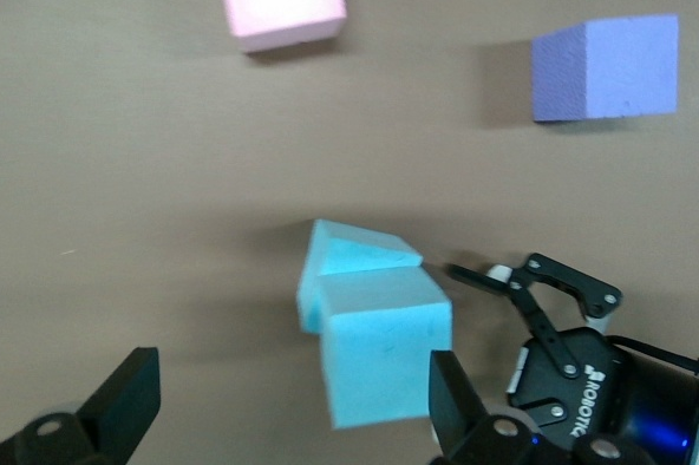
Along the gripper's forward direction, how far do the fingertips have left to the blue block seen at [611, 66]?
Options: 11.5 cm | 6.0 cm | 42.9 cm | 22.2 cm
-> 11.5 cm
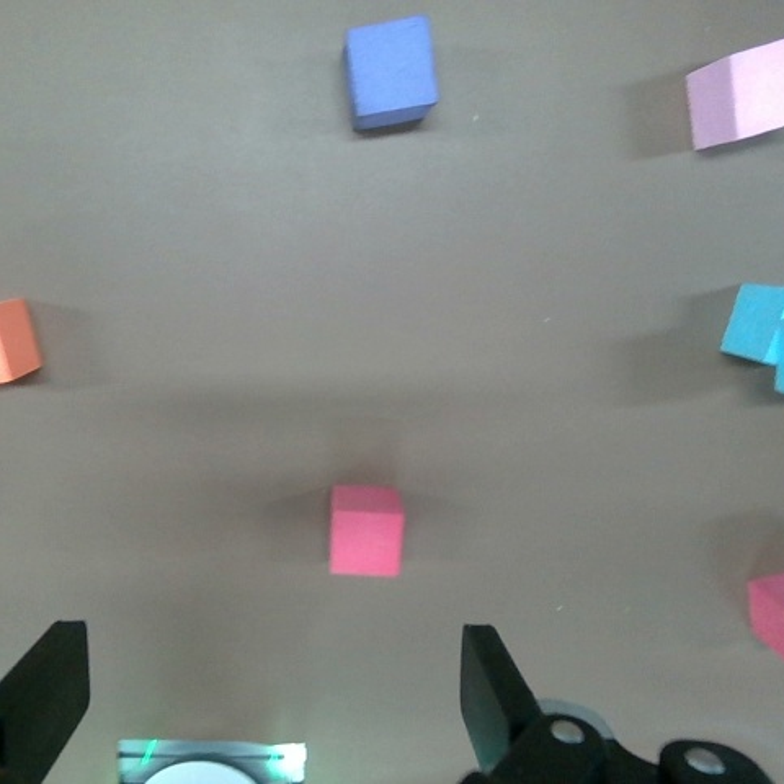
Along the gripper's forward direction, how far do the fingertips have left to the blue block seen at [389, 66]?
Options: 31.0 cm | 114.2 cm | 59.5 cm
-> 31.0 cm
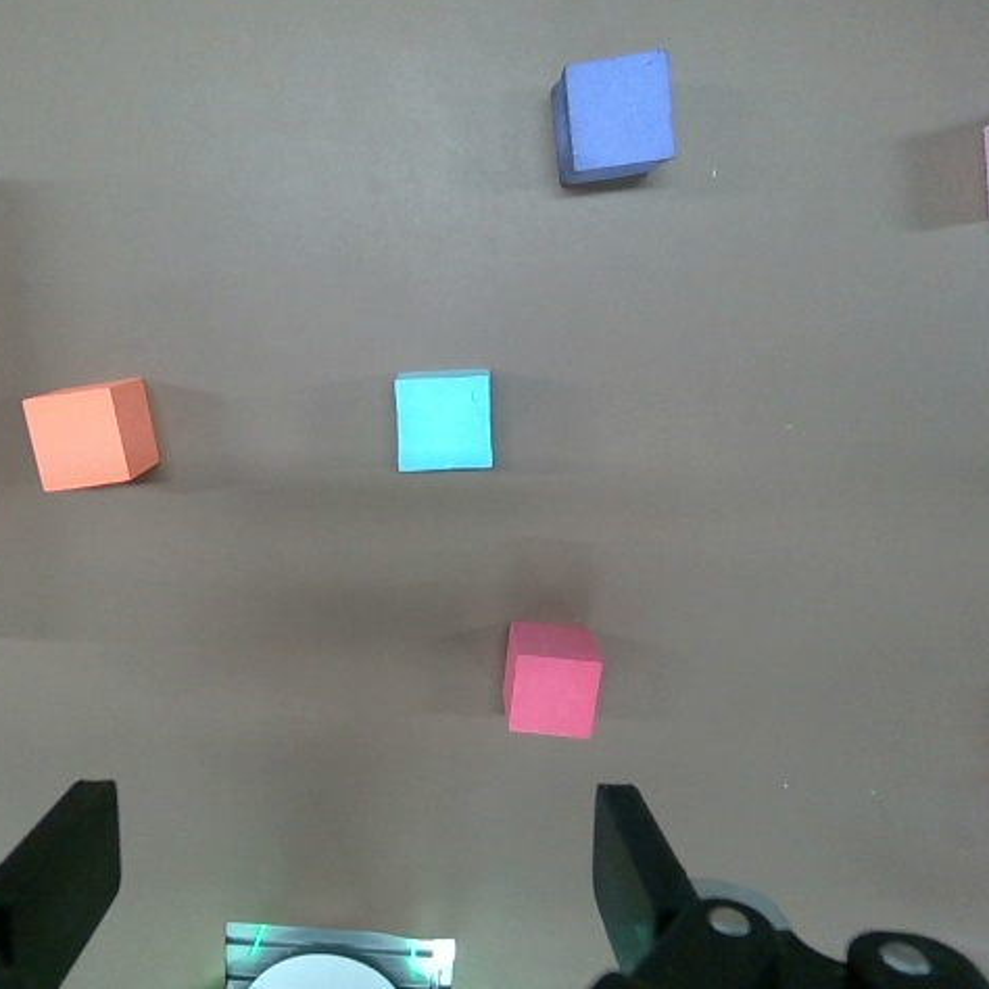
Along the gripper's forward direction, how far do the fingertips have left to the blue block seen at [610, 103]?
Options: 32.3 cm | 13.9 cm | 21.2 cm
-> 32.3 cm
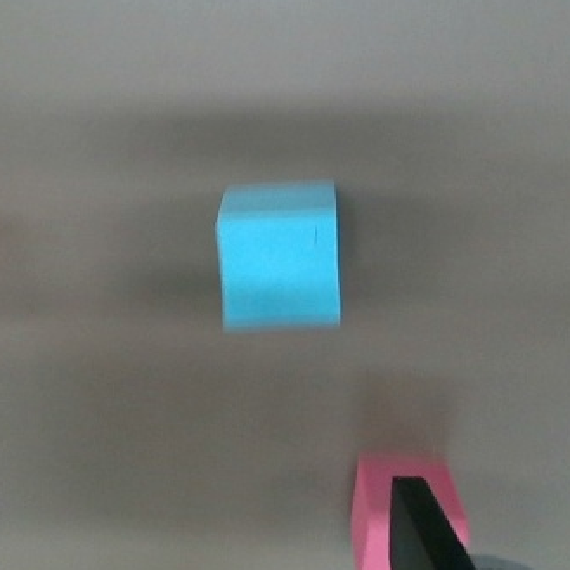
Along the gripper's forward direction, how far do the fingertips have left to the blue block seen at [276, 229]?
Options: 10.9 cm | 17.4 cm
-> 17.4 cm
